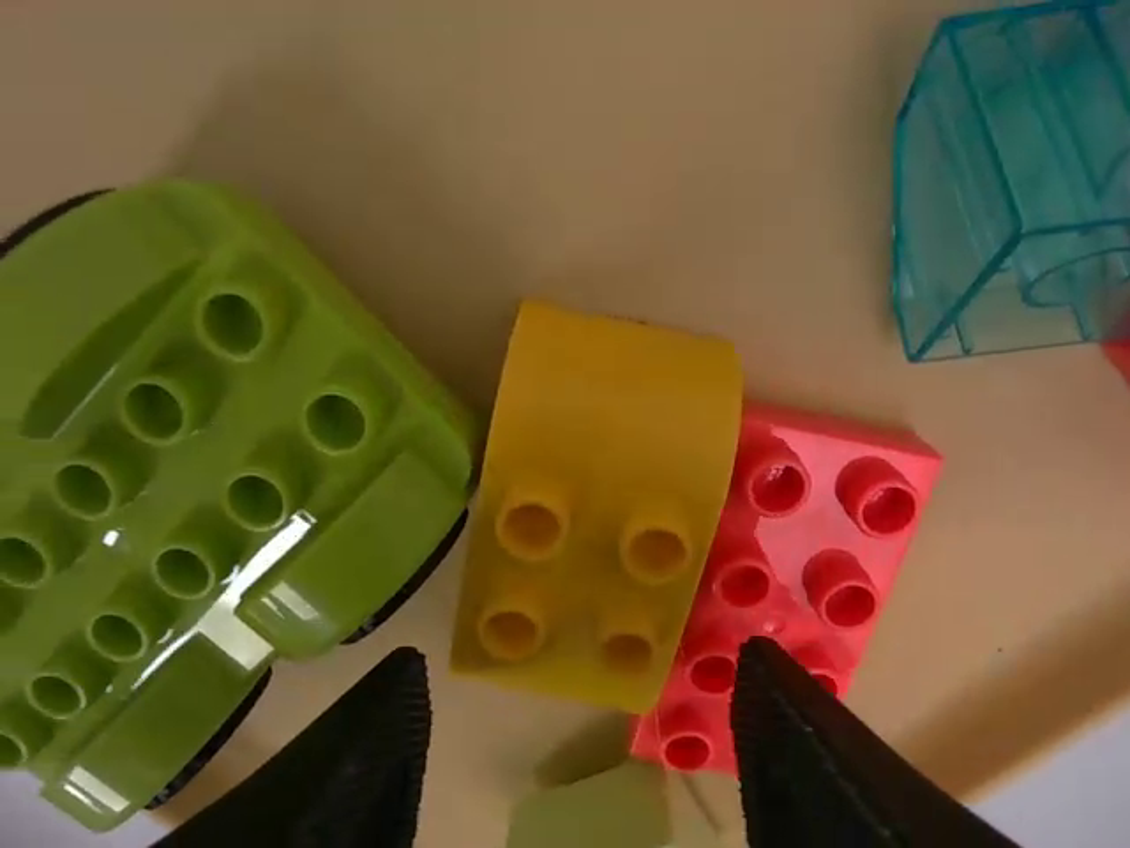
Based on the photo, the length of the yellow curved brick seen at (x=601, y=486) is estimated at 5.6 cm.
Relative to the camera, the red brick seen at (x=804, y=550) sits at a depth of 10.4 cm.
In reality, the yellow curved brick seen at (x=601, y=486) is 3.2 cm wide.
The camera sees the yellow curved brick seen at (x=601, y=486) at a depth of 9.3 cm.
